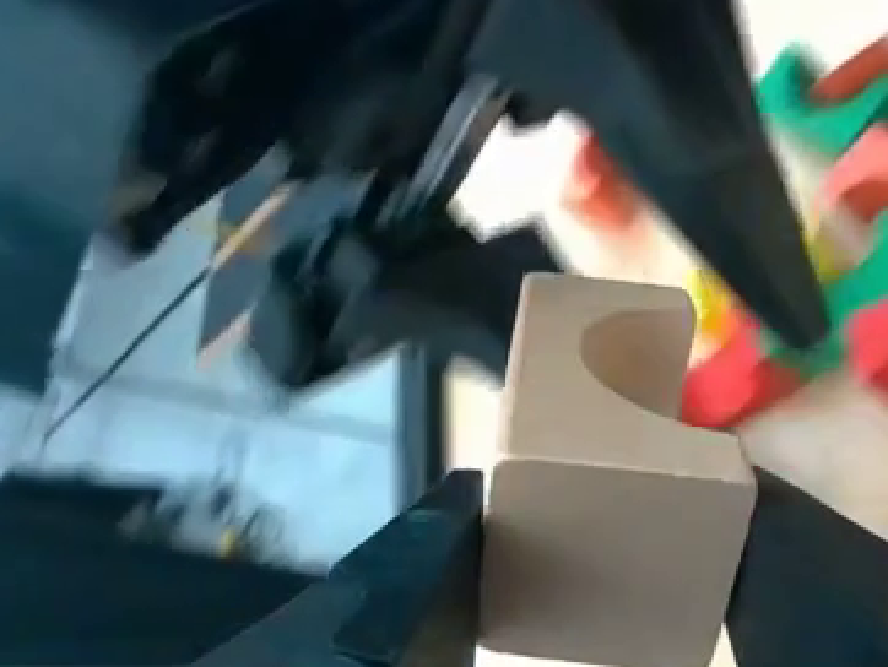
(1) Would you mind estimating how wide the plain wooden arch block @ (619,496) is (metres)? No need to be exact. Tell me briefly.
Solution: The span of the plain wooden arch block @ (619,496) from edge to edge is 0.03 m.
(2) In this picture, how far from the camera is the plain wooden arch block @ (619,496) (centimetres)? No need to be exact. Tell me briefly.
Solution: The plain wooden arch block @ (619,496) sits 9 cm from the camera.
